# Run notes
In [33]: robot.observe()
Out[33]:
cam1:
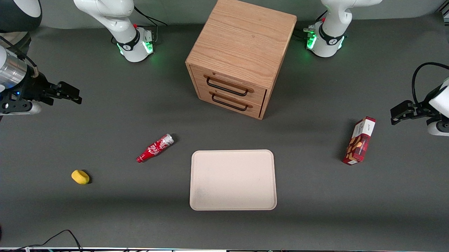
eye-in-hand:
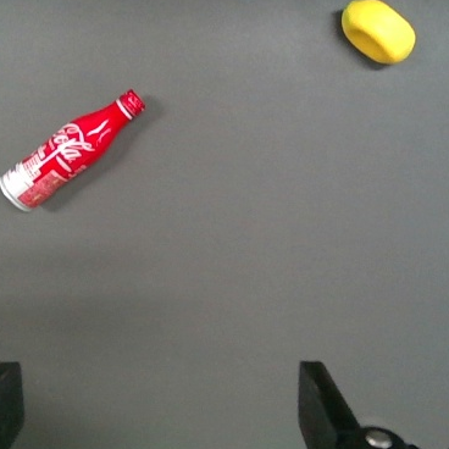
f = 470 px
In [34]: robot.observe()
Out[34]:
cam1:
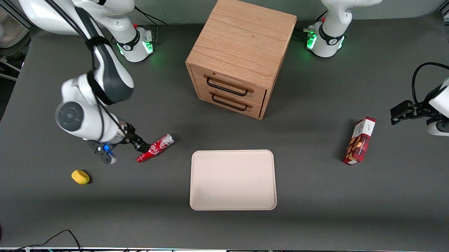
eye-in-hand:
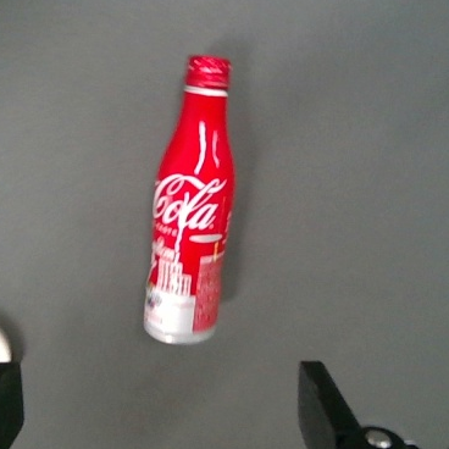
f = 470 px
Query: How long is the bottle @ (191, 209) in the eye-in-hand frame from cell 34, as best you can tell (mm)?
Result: 176 mm
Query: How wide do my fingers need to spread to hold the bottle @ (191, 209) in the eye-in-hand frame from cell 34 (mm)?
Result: 49 mm
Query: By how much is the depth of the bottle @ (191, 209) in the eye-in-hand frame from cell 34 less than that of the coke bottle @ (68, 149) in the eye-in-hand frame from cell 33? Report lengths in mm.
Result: 235 mm
